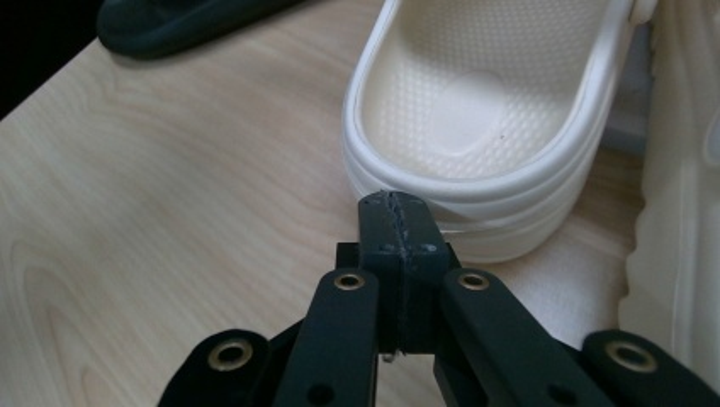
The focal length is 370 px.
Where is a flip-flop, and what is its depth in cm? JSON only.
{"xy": [478, 99], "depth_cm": 16.1}
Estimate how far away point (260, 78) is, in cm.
24.1
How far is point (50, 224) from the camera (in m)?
0.232
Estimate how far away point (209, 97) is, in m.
0.246
